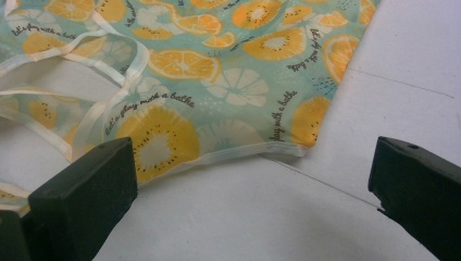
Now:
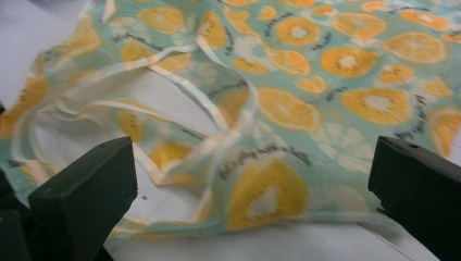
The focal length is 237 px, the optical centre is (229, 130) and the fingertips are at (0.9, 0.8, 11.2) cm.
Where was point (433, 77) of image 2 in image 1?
[330, 11]
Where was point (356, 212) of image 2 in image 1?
[252, 144]
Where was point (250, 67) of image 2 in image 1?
[153, 34]
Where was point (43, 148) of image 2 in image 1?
out of view
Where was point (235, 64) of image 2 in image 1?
[136, 33]
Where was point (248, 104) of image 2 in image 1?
[134, 63]
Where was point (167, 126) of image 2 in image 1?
[79, 106]
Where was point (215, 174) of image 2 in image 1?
[104, 133]
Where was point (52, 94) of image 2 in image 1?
out of view
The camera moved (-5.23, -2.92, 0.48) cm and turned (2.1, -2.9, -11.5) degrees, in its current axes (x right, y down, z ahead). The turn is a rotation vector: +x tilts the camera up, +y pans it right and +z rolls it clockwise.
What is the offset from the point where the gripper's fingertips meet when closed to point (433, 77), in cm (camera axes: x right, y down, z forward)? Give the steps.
Same point in image 1: (330, 11)
Lens distortion: small
Corrected for the turn = (330, 11) rotated by (-2.1, 2.9, 11.5) degrees = (364, 43)
Parallax in x = 364 - 433 = -69 px
Pixels from centre = 364 - 229 = 135 px
Depth = (focal length · move right - pixels from centre · move ahead) / parallax = (237 · (-5.23) - 135 · 0.48) / (-69) = (-1239.51 - 64.8) / (-69) = -1304.31 / (-69) = 18.9 cm
Right of the camera ≈ 16.5 cm
Down from the camera ≈ -4.3 cm
From the fingertips = (right, down, depth) - fingertips = (16.5, -4.3, 18.9) - (0.9, 0.8, 11.2) = (15.6, -5.1, 7.7) cm
Is that point where the fingertips would close? no
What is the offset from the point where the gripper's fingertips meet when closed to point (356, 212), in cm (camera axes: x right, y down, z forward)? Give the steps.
Same point in image 1: (252, 144)
Lens distortion: small
Corrected for the turn = (252, 144) rotated by (-2.1, 2.9, 11.5) degrees = (260, 158)
Parallax in x = 260 - 356 = -96 px
Pixels from centre = 260 - 229 = 31 px
Depth = (focal length · move right - pixels from centre · move ahead) / parallax = (237 · (-5.23) - 31 · 0.48) / (-96) = (-1239.51 - 14.88) / (-96) = -1254.39 / (-96) = 13.1 cm
Right of the camera = (x - centre x) · depth / focal length = (356 - 229) · 13.1 / 237 = 7.0 cm
Down from the camera = (y - centre y) · depth / focal length = (212 - 130) · 13.1 / 237 = 4.5 cm
From the fingertips = (right, down, depth) - fingertips = (7.0, 4.5, 13.1) - (0.9, 0.8, 11.2) = (6.1, 3.7, 1.9) cm
Is that point where the fingertips would close? no
